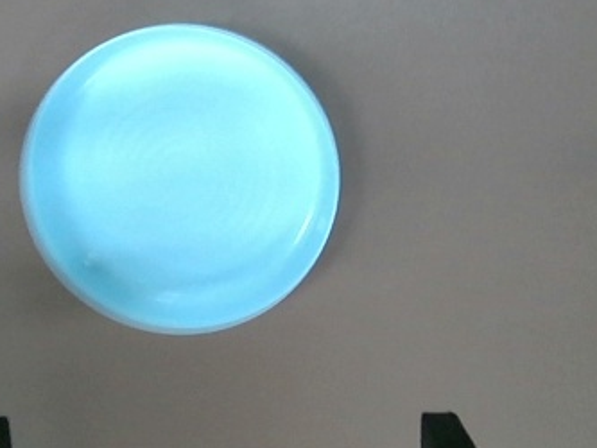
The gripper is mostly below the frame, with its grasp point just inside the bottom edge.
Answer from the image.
Prompt: Left or right: which way must the jaws travel to line up with the plate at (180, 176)?
Response: left

Prompt: The plate: how far in front of the fingers, along the direction the hand points (millimetres)? Digits only.
Response: 264

Prompt: I'm the arm. In my wrist camera, how far is the plate above or below where I'm pointing (millimetres)? Digits only. Positive means down.
Response: -28

